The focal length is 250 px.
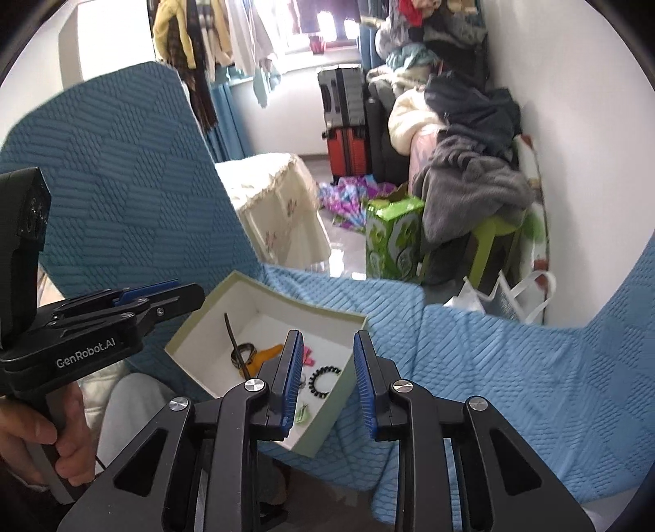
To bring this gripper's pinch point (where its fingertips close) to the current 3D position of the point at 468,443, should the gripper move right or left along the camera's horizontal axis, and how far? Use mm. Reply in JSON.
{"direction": "right", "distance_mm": 41}

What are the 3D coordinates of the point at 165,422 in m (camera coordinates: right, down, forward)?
(-0.047, 0.044, 0.054)

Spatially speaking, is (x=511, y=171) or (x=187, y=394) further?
(x=511, y=171)

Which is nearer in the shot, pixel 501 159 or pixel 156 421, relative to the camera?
pixel 156 421

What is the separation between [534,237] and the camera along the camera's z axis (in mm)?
575

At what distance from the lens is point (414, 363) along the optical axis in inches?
13.67

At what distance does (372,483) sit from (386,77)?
5.451 ft

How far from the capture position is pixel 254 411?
70mm

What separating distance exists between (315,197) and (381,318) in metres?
0.541

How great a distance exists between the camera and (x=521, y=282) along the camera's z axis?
518 mm

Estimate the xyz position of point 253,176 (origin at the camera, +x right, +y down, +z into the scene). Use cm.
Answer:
(-19.8, -26.5, 64.0)

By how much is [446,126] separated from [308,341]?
2.830 feet

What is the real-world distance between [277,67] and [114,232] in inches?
67.77

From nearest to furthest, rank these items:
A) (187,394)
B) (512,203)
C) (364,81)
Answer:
1. (187,394)
2. (512,203)
3. (364,81)

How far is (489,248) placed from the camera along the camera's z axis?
0.586 meters

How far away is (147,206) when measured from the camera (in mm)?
299

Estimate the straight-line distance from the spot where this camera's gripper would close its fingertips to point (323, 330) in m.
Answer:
0.250

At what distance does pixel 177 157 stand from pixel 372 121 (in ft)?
4.016

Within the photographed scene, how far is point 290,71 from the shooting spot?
1.601 metres

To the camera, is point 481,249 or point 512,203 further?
point 481,249

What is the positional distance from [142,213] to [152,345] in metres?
0.206

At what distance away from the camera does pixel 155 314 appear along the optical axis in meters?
0.120

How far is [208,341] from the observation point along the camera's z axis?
0.377 meters

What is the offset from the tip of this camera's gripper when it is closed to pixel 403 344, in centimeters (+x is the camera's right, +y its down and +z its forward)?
(12.3, 7.7, 24.4)

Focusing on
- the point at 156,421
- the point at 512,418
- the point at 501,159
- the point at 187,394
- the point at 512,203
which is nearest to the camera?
the point at 156,421

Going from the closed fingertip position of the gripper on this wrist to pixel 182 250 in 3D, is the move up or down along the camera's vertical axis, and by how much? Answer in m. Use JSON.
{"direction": "up", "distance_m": 0.074}

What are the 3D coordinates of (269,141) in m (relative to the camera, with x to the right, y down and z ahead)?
(-0.541, -1.290, 2.183)
